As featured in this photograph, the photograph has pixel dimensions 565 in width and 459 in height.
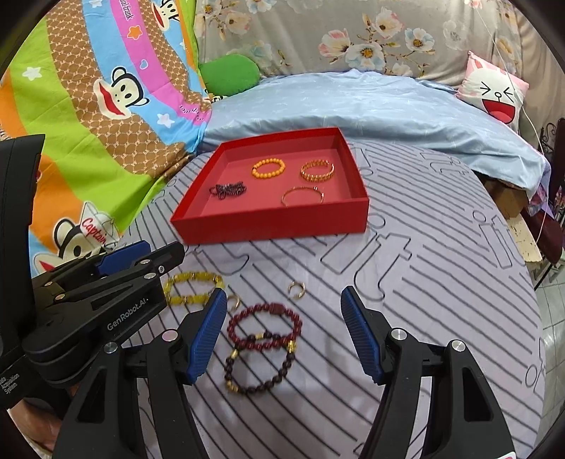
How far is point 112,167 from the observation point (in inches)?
15.05

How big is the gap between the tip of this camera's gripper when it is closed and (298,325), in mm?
70

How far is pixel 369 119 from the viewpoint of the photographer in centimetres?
44.6

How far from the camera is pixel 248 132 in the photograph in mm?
536

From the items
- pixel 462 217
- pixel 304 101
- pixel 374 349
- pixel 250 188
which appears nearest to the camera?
pixel 374 349

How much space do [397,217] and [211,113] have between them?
2.327 ft

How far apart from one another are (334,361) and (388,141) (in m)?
0.505

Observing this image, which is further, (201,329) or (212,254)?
(212,254)

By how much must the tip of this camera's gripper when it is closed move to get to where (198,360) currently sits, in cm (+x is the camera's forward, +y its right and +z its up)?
(-6.1, -3.3, -1.0)

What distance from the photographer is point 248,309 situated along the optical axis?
0.677 feet

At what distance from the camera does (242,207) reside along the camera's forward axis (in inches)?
12.72

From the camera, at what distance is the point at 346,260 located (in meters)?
0.228

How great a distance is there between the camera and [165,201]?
38.2 centimetres

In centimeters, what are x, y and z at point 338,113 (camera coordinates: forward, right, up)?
(47.2, 13.8, 30.9)

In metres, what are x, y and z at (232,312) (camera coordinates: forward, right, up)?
(0.211, -0.052, -0.077)

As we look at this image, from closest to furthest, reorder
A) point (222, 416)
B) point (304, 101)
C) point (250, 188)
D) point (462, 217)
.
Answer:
point (222, 416), point (462, 217), point (250, 188), point (304, 101)

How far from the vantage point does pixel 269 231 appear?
0.253 metres

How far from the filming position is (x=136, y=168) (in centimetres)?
43.5

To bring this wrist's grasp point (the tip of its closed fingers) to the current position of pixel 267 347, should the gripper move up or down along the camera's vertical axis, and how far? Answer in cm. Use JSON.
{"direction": "down", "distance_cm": 5.9}

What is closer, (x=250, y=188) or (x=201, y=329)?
(x=201, y=329)

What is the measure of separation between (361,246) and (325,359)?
12.9 cm

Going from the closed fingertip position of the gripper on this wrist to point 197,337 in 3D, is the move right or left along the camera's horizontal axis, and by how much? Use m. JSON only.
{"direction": "left", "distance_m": 0.035}

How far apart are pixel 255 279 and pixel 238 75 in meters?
1.142

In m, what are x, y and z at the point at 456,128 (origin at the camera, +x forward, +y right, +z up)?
(0.384, 0.454, 0.287)

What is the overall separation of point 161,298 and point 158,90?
29.95 inches

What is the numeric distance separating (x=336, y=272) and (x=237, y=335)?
11.8cm
